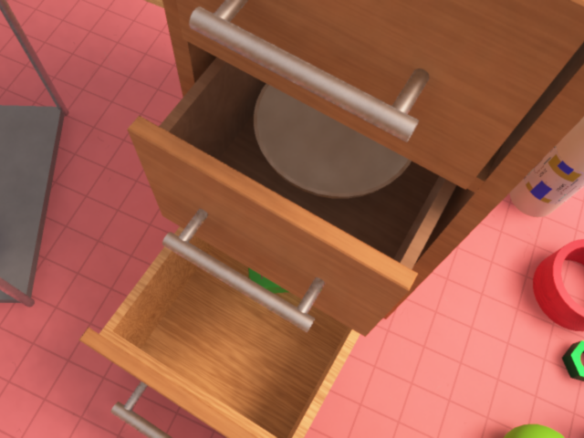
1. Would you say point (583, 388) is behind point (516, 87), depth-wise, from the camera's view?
Yes
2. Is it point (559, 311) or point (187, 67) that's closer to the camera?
point (187, 67)
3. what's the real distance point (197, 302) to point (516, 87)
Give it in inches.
17.0
